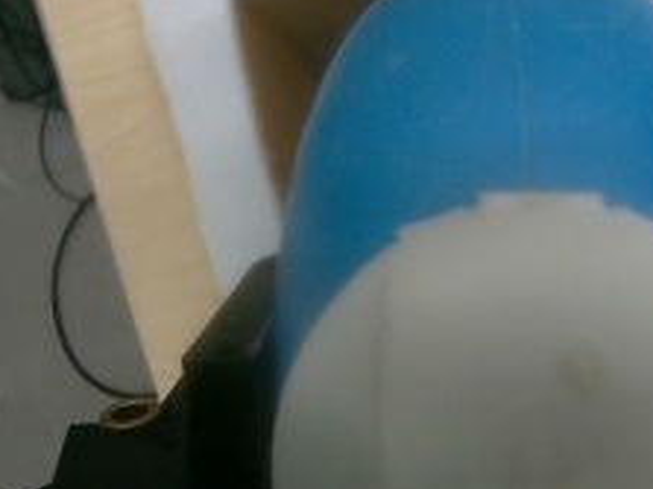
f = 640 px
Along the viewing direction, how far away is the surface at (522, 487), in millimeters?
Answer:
about 51 mm
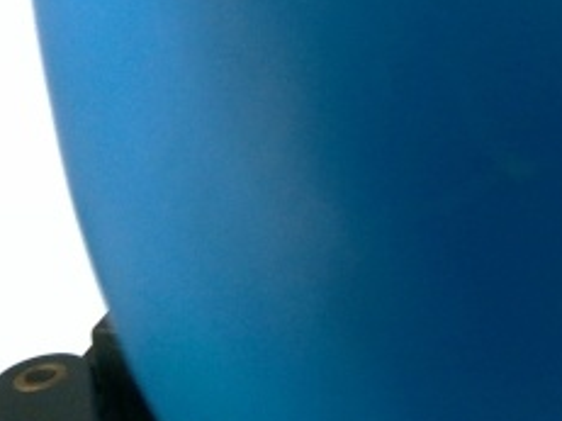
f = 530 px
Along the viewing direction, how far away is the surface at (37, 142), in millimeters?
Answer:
about 236 mm
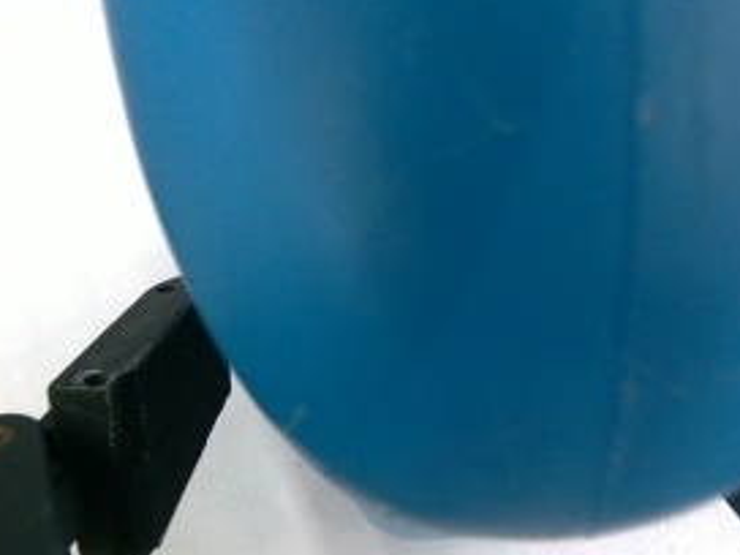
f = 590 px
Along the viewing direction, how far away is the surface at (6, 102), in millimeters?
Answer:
about 232 mm
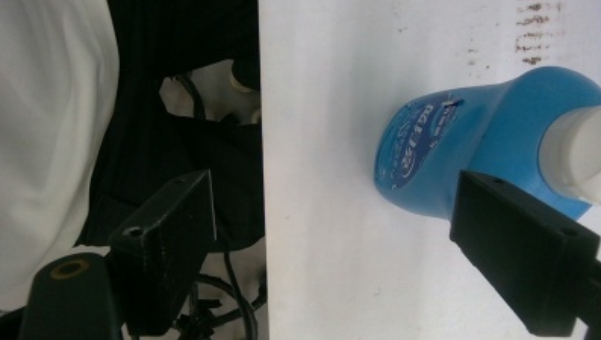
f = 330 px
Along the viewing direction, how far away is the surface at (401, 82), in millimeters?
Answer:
about 286 mm
